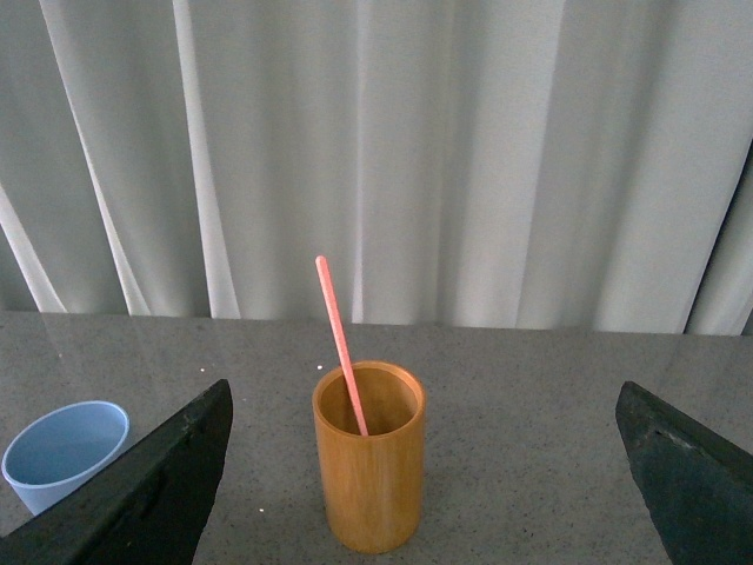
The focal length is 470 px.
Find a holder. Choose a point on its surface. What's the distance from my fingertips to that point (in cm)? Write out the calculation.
Where the fingertips would meet: pixel (414, 394), depth ≈ 10.0 cm
Holder: pixel (368, 458), depth ≈ 31.4 cm
Ahead = object depth - fingertip depth = 31.4 - 10.0 = 21.4 cm
Right of the fingertips ≈ -1.4 cm
Down from the fingertips ≈ 9.2 cm
Straight-line distance = √(ahead² + right² + down²) = √(21.4² + (-1.4)² + 9.2²) = 23.3 cm
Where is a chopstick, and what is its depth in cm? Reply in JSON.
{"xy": [341, 344], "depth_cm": 36.0}
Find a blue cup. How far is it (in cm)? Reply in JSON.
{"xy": [66, 453], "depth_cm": 37.0}
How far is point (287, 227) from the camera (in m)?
0.611
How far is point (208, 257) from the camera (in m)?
0.611
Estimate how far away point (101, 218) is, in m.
0.635
